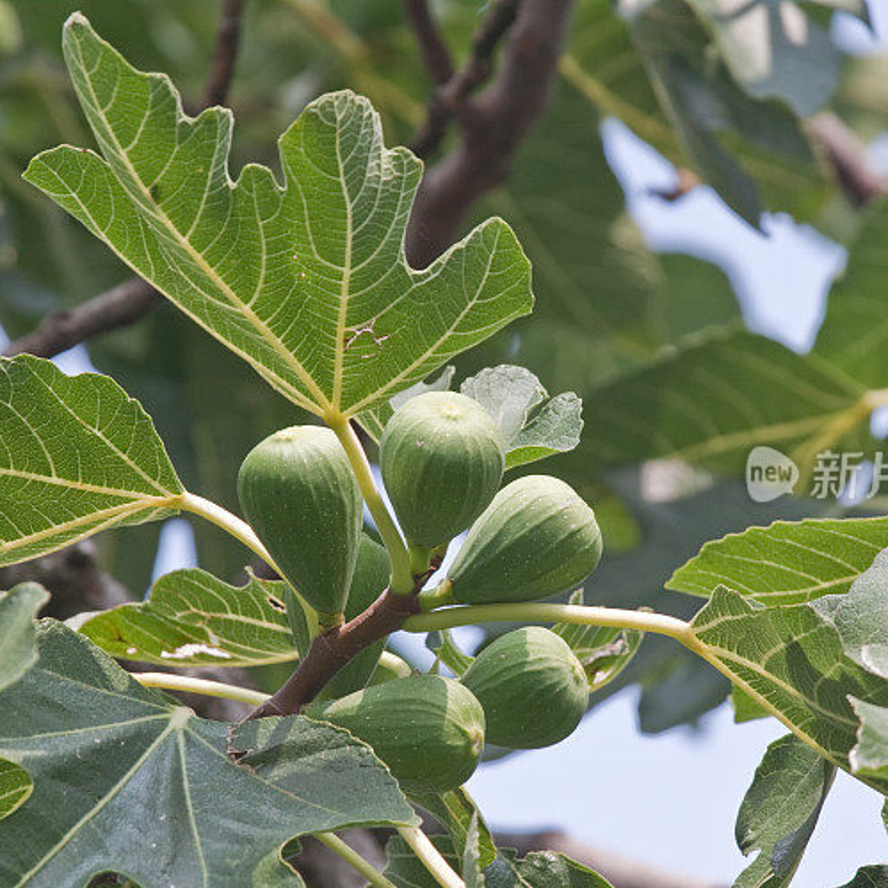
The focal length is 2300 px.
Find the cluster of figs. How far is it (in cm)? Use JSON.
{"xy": [483, 570], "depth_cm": 54.8}
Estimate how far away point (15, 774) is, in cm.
53.4
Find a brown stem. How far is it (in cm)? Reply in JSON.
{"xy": [337, 652], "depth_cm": 55.4}
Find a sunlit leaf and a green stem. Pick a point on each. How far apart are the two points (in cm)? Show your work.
Sunlit leaf: at (280, 239), depth ≈ 55.4 cm
Green stem: at (550, 618), depth ≈ 55.4 cm
Offset in the image plane ≈ 11.2 cm
Depth offset = 55.4 - 55.4 = 0.0 cm
Straight-line distance = √(offset in the image plane² + depth offset²) = √(11.2² + 0.0²) = 11.2 cm
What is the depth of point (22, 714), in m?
0.53
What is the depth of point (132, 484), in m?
0.58
